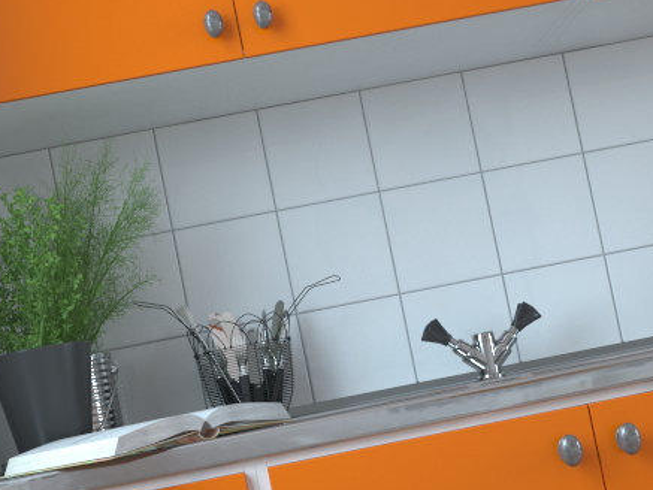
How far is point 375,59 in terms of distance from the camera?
86.4 inches

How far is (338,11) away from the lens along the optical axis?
204 centimetres

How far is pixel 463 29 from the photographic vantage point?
2123 millimetres

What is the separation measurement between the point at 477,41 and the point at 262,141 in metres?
0.42

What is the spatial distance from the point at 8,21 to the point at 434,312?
34.8 inches

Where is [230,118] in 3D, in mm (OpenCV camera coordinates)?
(-171, -223, 2368)

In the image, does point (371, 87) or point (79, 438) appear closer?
point (79, 438)

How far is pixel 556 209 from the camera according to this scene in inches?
94.2

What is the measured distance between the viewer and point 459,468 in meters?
1.65

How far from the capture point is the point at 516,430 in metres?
1.66

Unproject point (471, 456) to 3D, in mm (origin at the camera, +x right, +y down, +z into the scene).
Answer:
(182, 265, 1655)

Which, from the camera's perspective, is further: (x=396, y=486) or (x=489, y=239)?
(x=489, y=239)

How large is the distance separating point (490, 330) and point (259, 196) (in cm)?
47

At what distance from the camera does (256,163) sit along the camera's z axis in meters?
2.36

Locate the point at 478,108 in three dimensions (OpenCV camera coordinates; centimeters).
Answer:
(27, -24, 241)

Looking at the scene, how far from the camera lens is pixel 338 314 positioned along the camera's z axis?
234 centimetres

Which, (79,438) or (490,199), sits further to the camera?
(490,199)

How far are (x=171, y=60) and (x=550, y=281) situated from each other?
2.65ft

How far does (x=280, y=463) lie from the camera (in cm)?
165

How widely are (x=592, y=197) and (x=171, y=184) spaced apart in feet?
2.47

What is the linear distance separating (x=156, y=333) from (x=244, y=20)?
597 millimetres
